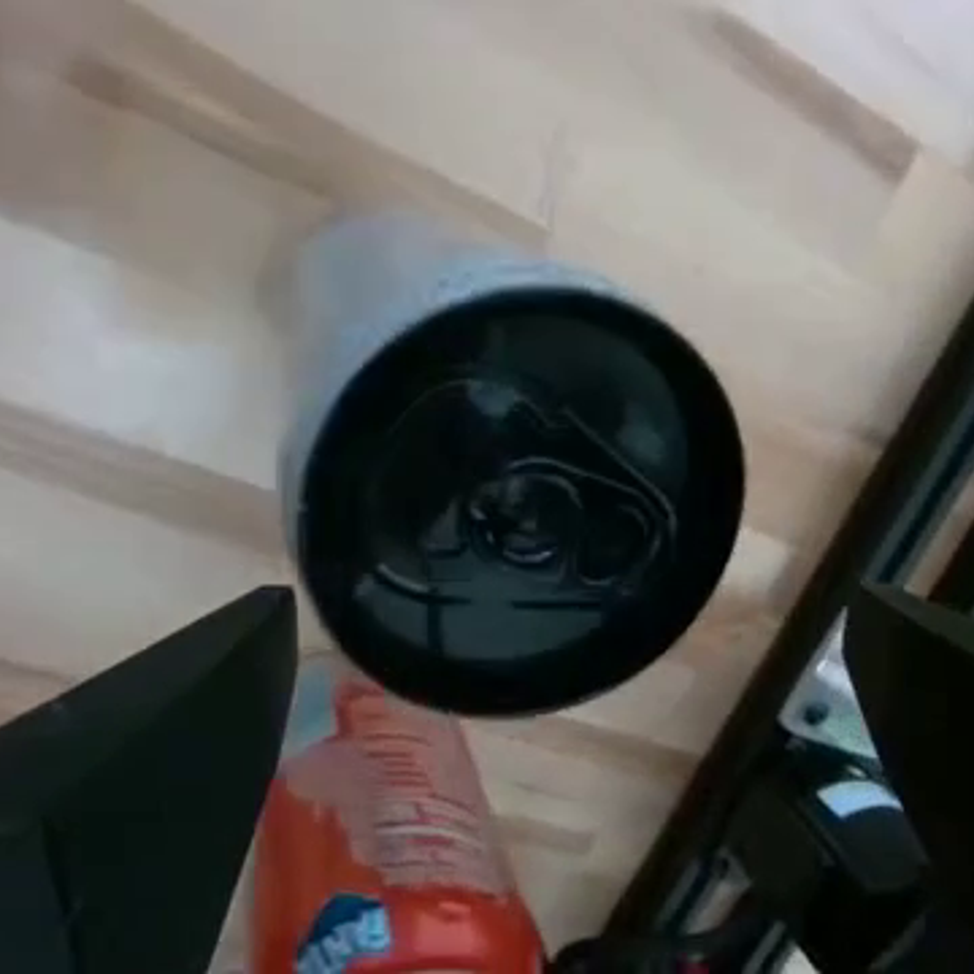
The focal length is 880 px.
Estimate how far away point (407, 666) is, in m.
0.106
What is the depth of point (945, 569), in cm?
31.9
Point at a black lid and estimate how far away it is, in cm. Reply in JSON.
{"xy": [523, 488], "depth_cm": 10.5}
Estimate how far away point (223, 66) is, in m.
0.214
